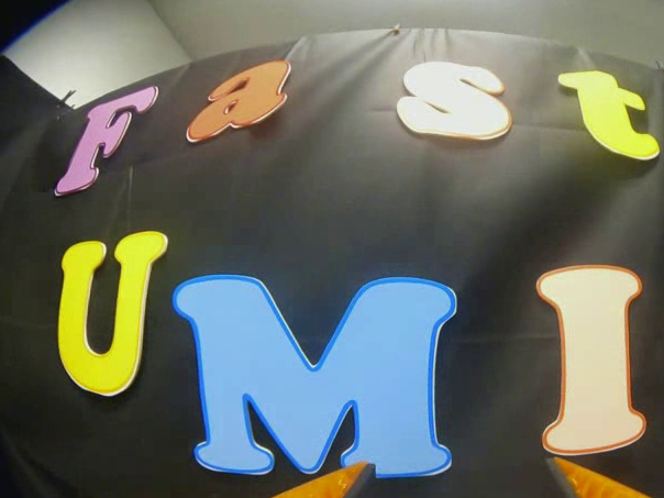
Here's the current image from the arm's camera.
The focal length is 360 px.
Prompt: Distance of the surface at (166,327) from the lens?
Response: It's about 0.462 metres away.

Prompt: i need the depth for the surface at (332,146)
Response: Estimated at 0.527 metres.

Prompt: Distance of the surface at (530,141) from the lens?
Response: It's 0.476 metres away.

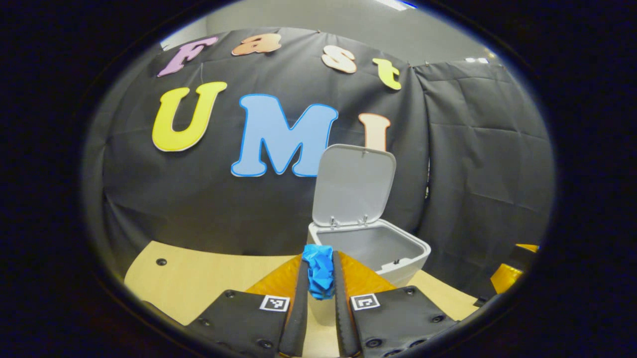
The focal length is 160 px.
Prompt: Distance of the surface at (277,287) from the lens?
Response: It's about 0.074 metres away.

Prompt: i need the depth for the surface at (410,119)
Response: Estimated at 0.756 metres.

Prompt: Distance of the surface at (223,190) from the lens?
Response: It's 0.500 metres away.

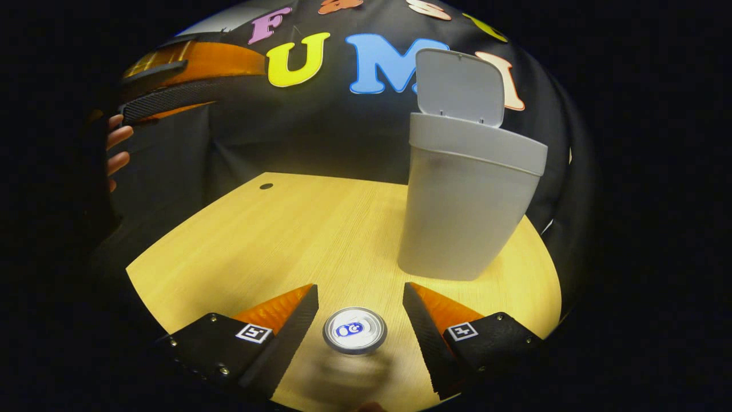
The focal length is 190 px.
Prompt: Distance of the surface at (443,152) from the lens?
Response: It's about 0.178 metres away.

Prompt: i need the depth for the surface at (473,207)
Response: Estimated at 0.201 metres.

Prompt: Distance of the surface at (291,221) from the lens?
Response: It's 0.432 metres away.

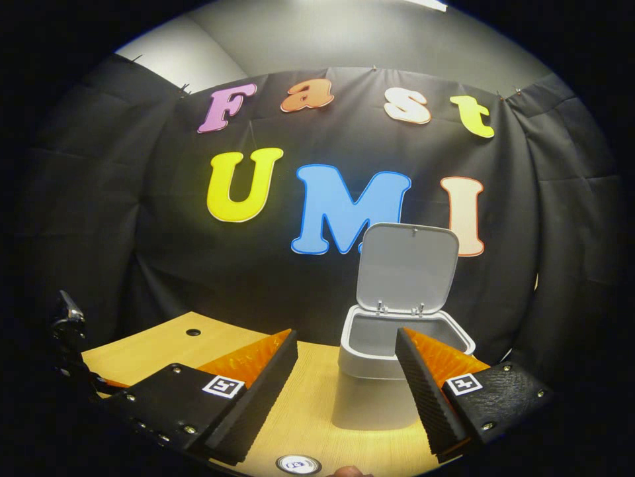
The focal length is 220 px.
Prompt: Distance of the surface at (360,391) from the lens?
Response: It's about 0.220 metres away.

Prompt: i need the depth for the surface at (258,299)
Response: Estimated at 0.661 metres.

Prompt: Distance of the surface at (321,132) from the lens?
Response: It's 0.635 metres away.

